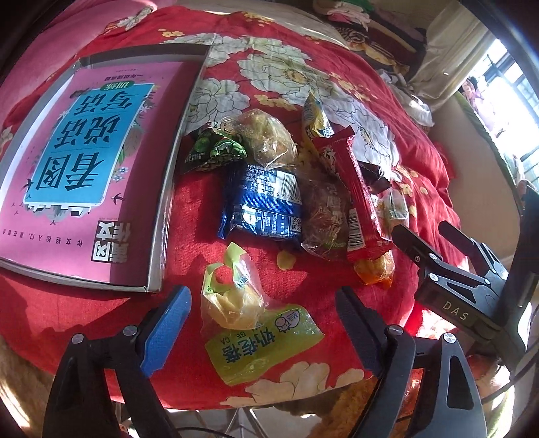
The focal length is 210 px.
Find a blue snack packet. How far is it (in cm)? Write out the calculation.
Location: (262, 201)
Edge pixels: (224, 200), (300, 201)
Span in pixels = sqrt((300 - 224)**2 + (201 - 200)**2) = 76 px
True span ~ 5.8 cm
Distance from the camera = focal length * true span / span in pixels = 210 * 5.8 / 76 = 16.0 cm
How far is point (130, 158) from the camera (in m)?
0.142
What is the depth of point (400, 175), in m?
0.245
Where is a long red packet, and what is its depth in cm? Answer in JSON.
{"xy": [367, 241], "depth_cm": 14.2}
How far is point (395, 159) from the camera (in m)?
0.256
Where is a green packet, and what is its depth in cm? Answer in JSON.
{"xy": [240, 354], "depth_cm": 11.8}
